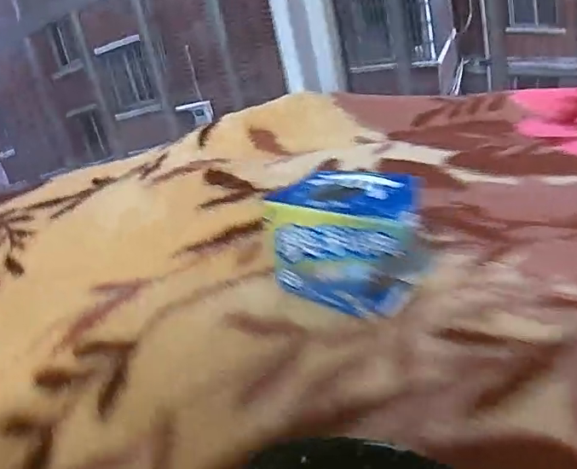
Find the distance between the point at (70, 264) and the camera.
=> Close to 15.6 inches.
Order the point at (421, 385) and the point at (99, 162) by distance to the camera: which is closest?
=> The point at (421, 385) sits closer.
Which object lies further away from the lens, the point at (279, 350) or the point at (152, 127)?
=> That would be the point at (152, 127).
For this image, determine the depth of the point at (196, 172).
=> Close to 18.4 inches.
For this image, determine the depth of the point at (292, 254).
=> Depth: 10.7 inches.
